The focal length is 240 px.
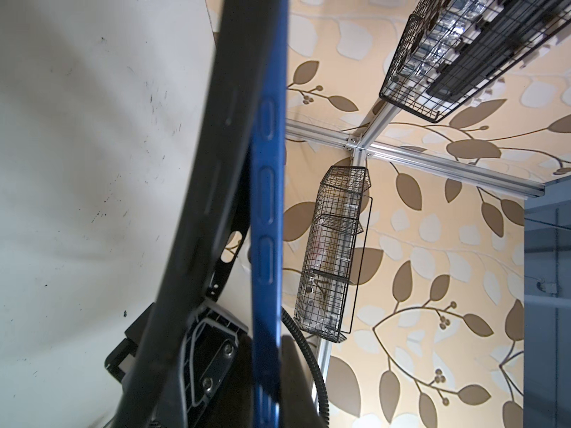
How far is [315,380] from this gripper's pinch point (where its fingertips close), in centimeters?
15.1

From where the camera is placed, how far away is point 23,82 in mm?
164

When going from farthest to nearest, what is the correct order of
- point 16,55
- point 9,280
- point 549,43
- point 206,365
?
point 549,43 → point 9,280 → point 16,55 → point 206,365

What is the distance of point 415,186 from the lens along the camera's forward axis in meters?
0.758

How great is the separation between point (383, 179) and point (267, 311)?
75.9 centimetres

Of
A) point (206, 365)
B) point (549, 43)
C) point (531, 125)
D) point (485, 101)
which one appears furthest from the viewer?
point (531, 125)

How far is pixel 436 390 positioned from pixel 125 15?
0.925 meters

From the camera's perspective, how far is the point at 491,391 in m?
0.658

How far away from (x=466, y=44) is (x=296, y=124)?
0.507 metres

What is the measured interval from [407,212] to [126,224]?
716 mm

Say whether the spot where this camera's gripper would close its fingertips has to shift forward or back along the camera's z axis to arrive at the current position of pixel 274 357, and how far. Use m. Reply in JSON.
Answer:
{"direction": "back", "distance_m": 0.022}

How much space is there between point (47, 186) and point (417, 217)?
2.653 feet

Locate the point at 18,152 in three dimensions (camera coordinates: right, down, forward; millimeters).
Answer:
(-210, -45, 171)

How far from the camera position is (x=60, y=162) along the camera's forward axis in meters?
0.207

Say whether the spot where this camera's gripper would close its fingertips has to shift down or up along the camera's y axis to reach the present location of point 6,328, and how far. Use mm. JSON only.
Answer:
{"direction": "down", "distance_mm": 43}

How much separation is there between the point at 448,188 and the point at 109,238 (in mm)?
870

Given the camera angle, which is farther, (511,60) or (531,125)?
(531,125)

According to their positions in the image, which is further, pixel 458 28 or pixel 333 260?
pixel 333 260

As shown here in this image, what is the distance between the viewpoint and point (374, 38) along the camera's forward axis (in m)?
0.452

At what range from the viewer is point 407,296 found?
68.6 cm

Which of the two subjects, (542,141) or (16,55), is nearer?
(16,55)

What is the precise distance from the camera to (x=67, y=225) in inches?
9.03

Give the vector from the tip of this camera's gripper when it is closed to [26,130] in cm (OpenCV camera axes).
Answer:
(-19.7, -11.3, 7.9)

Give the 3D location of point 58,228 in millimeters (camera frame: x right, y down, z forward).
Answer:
(-226, 14, 220)

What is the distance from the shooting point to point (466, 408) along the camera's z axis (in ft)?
2.108

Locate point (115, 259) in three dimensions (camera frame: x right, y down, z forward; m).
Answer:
(-0.240, 0.059, 0.318)

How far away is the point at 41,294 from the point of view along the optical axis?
217 millimetres
